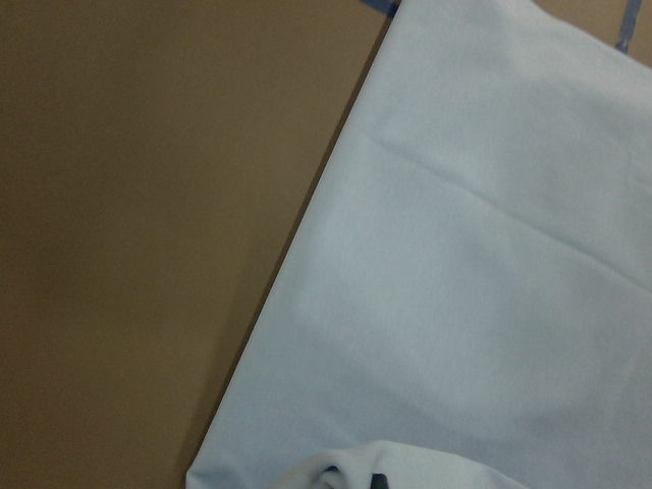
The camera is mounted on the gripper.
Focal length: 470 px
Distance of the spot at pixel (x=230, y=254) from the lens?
About 24.2 cm from the camera.
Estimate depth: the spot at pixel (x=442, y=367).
It's about 25.4 cm away.
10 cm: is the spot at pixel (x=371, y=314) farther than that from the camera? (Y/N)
Y.
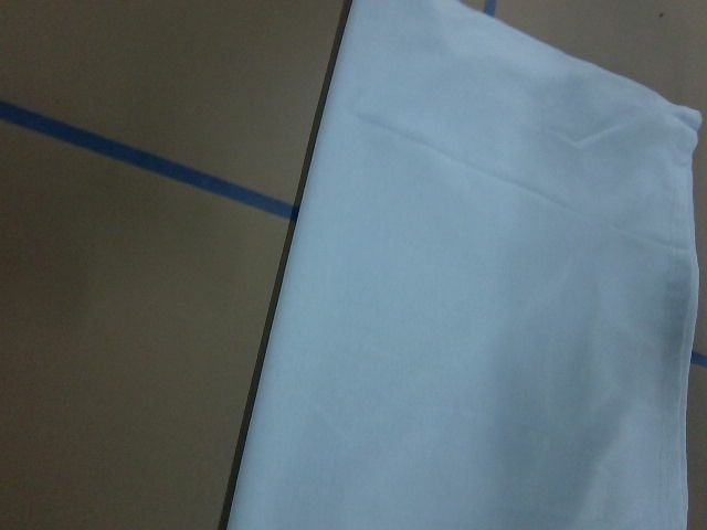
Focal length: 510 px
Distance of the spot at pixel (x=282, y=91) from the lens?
About 32.6 cm from the camera.
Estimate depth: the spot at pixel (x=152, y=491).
It's about 26.4 cm away.
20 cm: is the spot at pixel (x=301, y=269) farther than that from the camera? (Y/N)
Y.
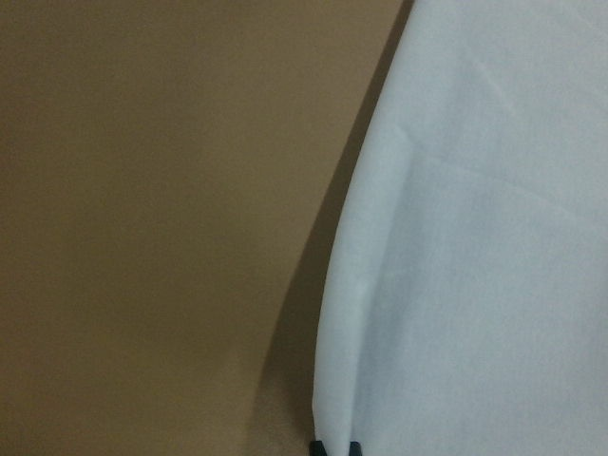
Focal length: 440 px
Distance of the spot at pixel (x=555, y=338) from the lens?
About 18.4 cm from the camera.
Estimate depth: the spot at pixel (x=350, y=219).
It's about 17.3 cm away.
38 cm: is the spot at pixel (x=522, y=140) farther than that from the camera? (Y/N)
N.
